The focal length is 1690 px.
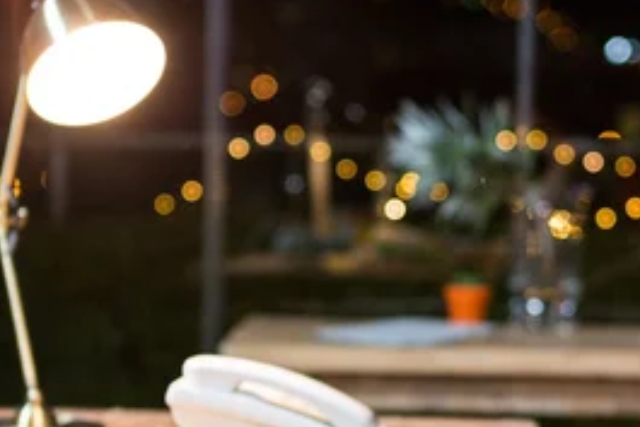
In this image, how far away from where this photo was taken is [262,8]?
548 centimetres

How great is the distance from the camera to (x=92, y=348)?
235 inches

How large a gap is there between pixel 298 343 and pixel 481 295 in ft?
1.96

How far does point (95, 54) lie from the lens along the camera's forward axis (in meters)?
2.03

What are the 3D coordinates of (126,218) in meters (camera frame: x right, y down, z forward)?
(-0.64, 0.02, 5.72)

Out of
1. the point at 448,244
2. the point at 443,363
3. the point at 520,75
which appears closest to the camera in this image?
the point at 443,363

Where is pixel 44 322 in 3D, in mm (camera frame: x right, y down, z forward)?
(-949, 376, 5904)

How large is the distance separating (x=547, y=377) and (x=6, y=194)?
139 cm

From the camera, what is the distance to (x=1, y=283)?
588 cm

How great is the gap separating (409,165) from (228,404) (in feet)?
8.12

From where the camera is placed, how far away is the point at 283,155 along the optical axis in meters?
5.52

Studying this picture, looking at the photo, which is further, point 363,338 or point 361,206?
point 361,206

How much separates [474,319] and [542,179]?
18.7 inches

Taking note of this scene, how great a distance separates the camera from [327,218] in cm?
556

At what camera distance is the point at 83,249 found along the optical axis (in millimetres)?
5870

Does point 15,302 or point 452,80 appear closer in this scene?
point 15,302

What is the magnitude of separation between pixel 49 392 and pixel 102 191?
748 mm

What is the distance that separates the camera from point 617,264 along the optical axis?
550 centimetres

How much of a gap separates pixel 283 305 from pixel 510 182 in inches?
69.9

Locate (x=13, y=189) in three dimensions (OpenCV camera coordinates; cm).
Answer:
(-41, -3, 229)

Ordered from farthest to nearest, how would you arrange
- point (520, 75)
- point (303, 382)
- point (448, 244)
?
point (520, 75) > point (448, 244) > point (303, 382)

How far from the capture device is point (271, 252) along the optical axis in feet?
18.3
